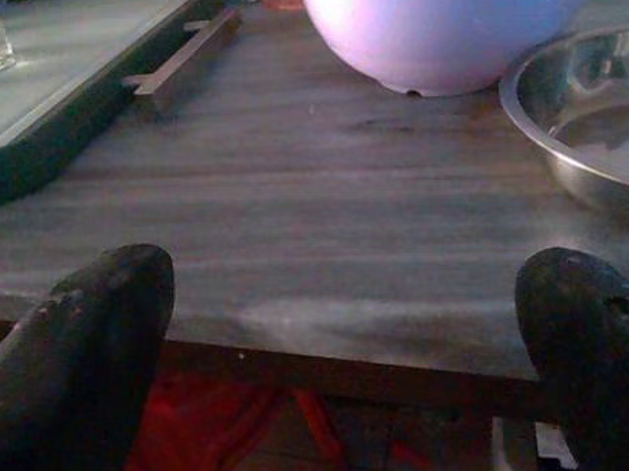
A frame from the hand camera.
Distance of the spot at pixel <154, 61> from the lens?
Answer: 339 mm
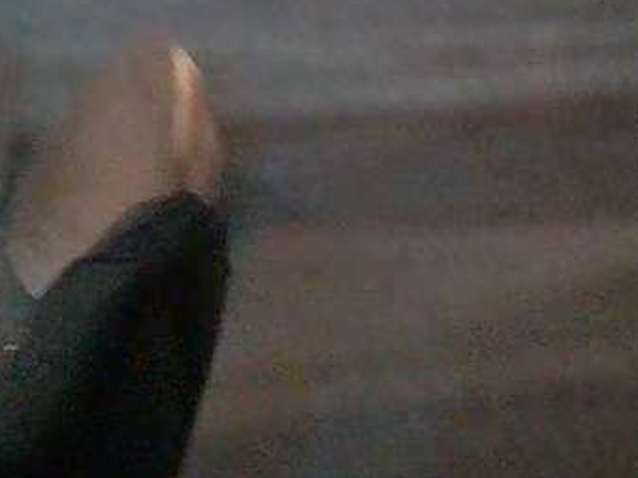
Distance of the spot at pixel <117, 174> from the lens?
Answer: 159 mm
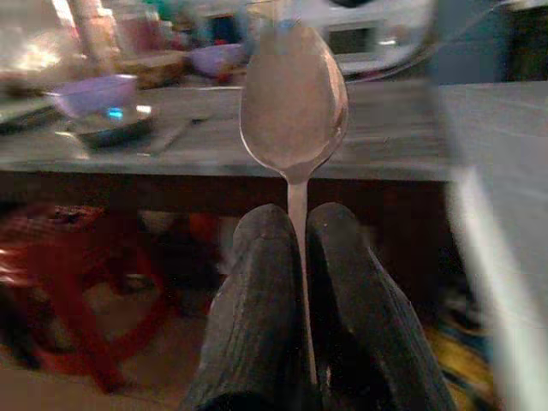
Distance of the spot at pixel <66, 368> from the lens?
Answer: 952 mm
